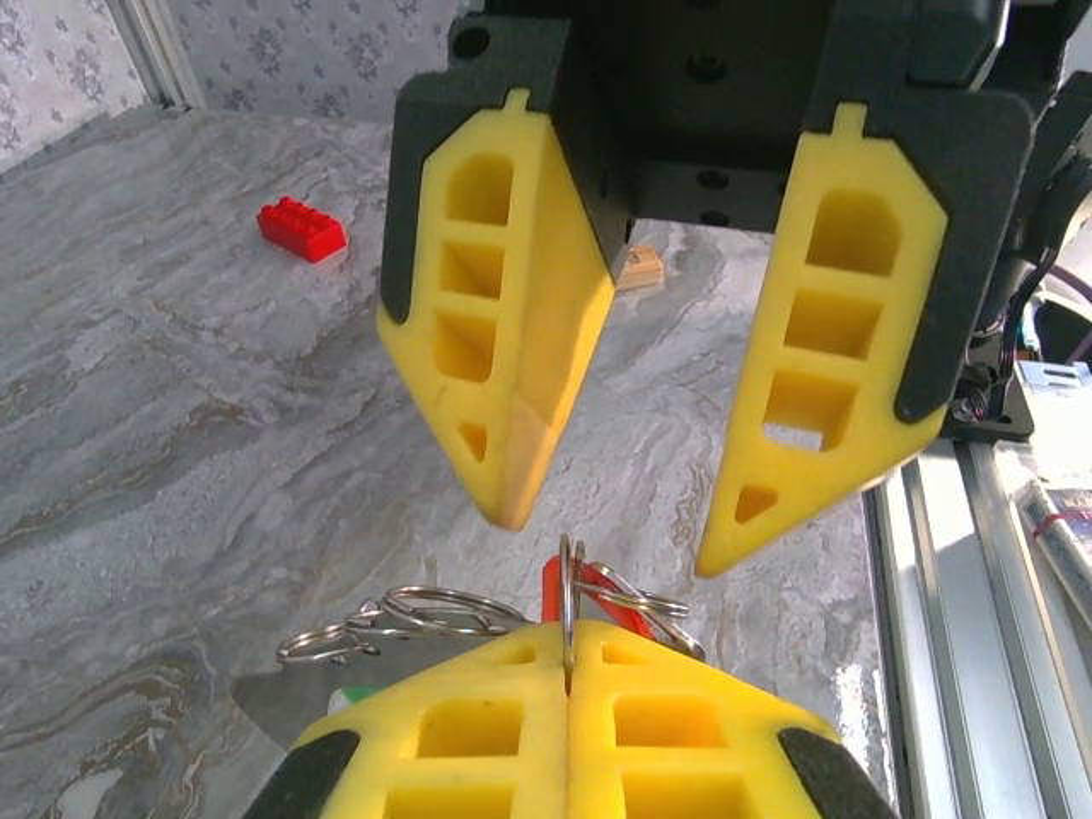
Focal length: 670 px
<question>For someone facing the lens head-on, which arm, left or right, would have to reach across their body to touch the red block located at [294, 226]?
Options: left | right</question>
<answer>left</answer>
<question>In a mirrored copy of this image, which would be further right, the small wooden block located at [642, 272] or the red block located at [294, 226]?
Options: the red block | the small wooden block</question>
<answer>the red block</answer>
